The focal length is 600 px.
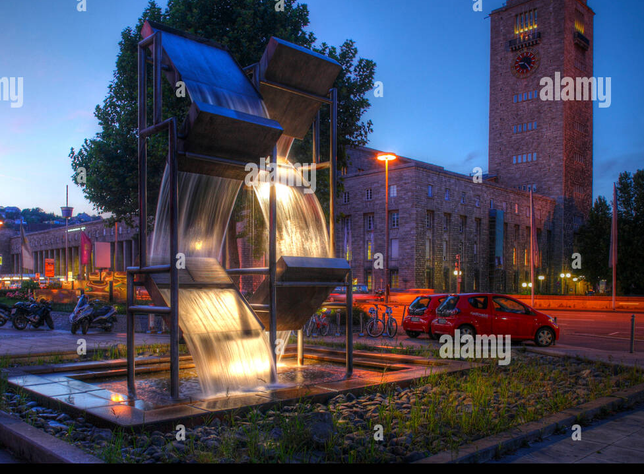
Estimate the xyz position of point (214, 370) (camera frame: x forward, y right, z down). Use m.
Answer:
(7.86, -1.41, 1.74)

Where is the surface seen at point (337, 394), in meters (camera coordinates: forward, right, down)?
(7.88, 0.19, 2.02)

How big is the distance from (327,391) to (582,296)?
1447 inches

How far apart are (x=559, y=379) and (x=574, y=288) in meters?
76.9

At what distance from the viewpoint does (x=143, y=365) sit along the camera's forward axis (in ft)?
34.4

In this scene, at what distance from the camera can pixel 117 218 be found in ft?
88.4

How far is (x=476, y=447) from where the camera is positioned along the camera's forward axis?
5.42m

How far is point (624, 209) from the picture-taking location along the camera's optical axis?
218ft

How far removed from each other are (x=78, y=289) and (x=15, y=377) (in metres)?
31.5

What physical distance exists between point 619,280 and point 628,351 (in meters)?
55.9

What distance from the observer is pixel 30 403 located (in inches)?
287

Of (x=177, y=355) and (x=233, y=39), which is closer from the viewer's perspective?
(x=177, y=355)

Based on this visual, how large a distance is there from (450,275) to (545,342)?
47.6m

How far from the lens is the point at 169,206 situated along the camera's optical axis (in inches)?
343

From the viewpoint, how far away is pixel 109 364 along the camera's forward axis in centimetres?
1021

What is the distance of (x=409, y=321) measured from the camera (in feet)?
65.2

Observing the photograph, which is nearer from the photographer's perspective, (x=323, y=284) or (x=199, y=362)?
(x=199, y=362)

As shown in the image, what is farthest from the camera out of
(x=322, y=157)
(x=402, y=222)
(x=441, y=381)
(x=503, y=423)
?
(x=402, y=222)

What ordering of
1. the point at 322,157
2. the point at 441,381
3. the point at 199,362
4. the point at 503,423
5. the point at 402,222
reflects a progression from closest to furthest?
the point at 503,423, the point at 199,362, the point at 441,381, the point at 322,157, the point at 402,222

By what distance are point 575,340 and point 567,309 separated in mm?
19480

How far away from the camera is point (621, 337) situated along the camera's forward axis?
20.7m

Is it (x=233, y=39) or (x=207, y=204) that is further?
(x=233, y=39)
